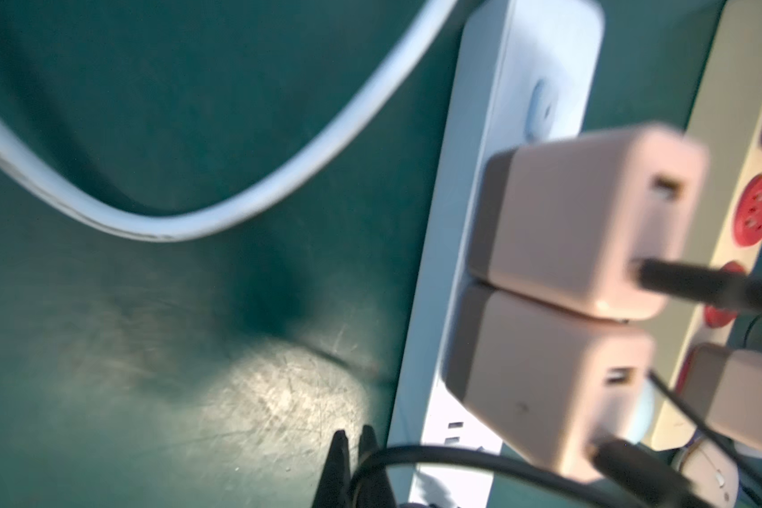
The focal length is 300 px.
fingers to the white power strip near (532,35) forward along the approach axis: 5.7 centimeters
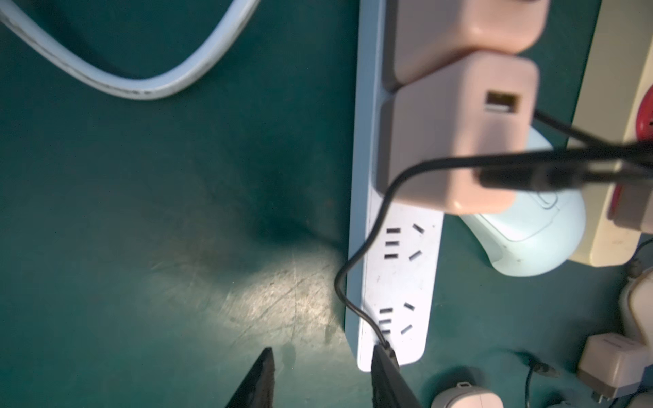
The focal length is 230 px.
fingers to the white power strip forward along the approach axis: 3.1 centimeters
